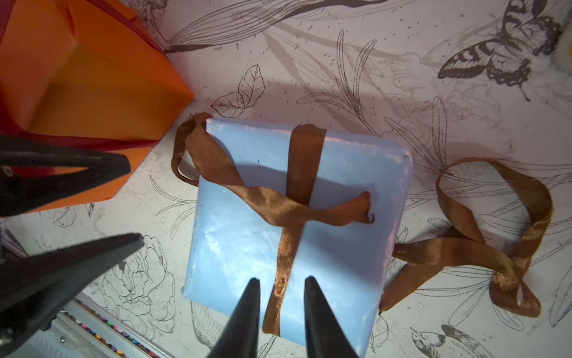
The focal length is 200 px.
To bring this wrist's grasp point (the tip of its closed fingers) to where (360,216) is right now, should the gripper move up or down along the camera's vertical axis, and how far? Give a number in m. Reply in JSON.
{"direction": "up", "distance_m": 0.029}

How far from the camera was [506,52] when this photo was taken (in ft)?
0.520

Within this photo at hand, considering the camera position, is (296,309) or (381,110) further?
(381,110)

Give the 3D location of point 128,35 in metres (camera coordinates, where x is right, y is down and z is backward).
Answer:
(-0.136, -0.116, -0.179)

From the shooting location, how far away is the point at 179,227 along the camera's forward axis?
246 mm

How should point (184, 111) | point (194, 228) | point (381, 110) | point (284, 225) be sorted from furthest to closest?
point (184, 111) > point (381, 110) > point (194, 228) > point (284, 225)

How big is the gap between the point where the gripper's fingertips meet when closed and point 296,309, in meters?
0.046

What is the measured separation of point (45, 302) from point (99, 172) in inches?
2.77

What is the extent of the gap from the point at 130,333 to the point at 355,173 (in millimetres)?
362

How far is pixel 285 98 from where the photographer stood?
20.5cm

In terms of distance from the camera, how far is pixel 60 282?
102 millimetres

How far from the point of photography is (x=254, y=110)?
21.4cm

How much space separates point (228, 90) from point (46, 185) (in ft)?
0.523

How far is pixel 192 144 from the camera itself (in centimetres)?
13.8

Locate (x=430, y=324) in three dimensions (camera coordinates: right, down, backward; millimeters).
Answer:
(136, 126, -183)

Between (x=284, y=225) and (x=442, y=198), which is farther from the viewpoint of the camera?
(x=442, y=198)

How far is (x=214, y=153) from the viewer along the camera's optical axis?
134mm

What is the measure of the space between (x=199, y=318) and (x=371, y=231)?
0.789 ft

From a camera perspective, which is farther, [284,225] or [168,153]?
[168,153]

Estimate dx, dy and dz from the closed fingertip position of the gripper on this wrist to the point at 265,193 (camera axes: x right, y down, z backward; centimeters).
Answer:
(-1.0, -4.1, -2.2)

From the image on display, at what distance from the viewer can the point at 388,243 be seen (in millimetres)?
115

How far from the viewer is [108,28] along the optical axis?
158mm

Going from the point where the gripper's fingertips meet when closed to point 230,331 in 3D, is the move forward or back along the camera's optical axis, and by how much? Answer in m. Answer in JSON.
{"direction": "back", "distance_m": 0.030}

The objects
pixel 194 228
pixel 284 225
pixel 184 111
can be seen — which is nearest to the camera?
pixel 284 225

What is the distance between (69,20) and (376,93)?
9.11 inches

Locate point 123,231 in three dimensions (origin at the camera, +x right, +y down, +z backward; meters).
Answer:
(-0.212, 0.070, -0.270)

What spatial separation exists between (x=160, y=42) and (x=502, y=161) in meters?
0.360
